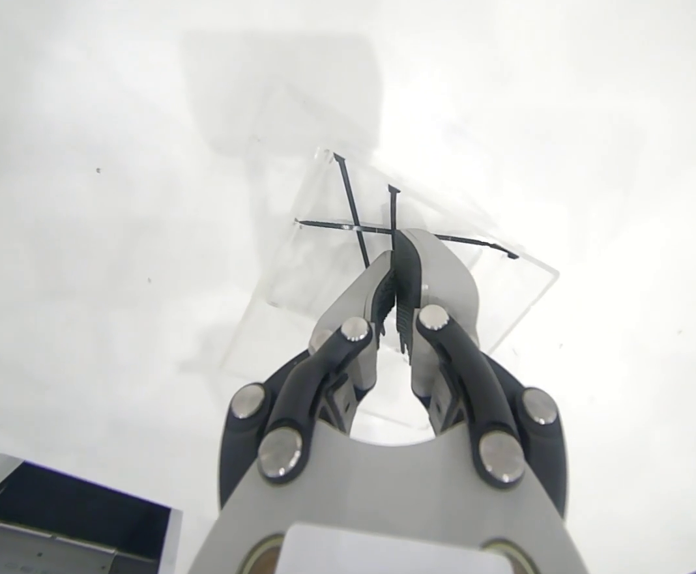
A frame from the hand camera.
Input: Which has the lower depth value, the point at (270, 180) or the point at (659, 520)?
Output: point at (270, 180)
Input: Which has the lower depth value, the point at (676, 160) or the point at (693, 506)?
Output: point at (676, 160)
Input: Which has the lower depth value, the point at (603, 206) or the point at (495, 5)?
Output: point at (495, 5)
